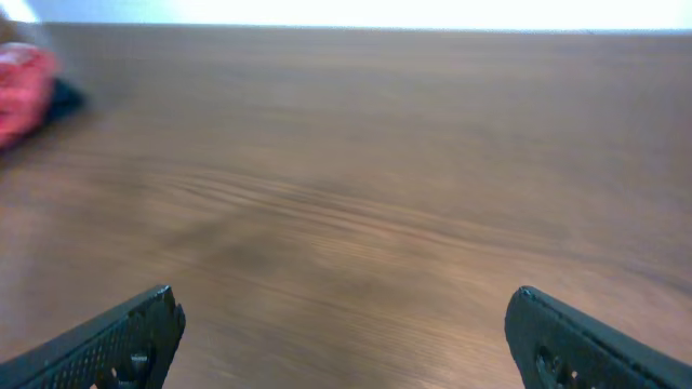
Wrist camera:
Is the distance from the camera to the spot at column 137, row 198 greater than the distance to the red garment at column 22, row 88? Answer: no
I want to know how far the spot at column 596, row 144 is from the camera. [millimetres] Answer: 332 millimetres or so.
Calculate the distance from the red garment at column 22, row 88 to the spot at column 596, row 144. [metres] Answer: It's about 0.660 metres.
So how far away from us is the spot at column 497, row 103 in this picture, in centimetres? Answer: 39.5 centimetres.
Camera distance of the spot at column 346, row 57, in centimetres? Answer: Approximately 51.4 centimetres.
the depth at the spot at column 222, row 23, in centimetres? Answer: 67.4 centimetres or so.
